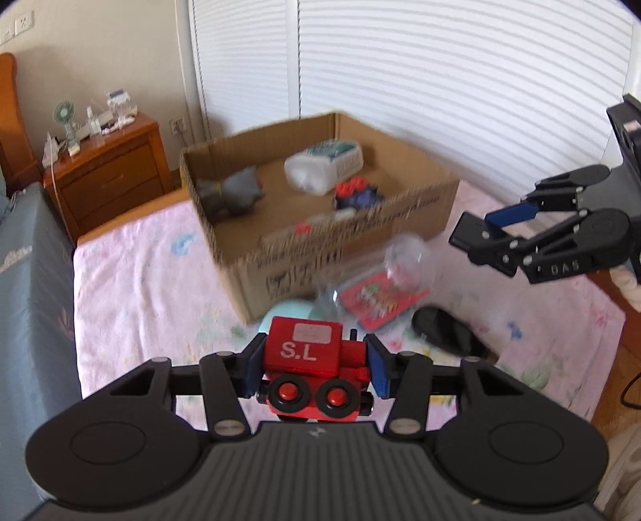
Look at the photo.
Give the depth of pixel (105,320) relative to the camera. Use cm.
about 25.1 centimetres

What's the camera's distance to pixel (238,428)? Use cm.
about 6.0 centimetres

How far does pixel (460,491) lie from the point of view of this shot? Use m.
about 0.038 metres

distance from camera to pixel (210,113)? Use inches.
about 48.7 inches

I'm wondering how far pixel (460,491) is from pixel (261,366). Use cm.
about 10.0 centimetres

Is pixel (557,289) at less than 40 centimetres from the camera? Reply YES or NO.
YES

